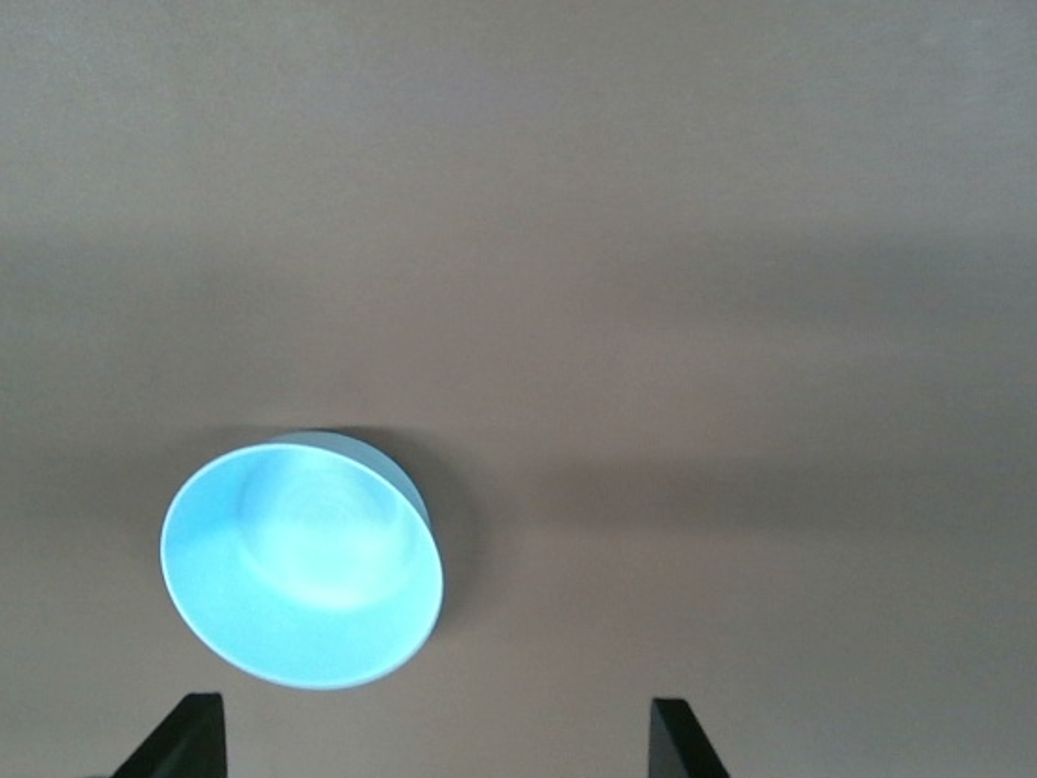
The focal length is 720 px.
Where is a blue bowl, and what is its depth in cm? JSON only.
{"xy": [304, 560], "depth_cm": 34.7}
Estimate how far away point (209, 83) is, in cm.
26.9
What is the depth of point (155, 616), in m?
0.364
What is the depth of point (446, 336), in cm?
30.2
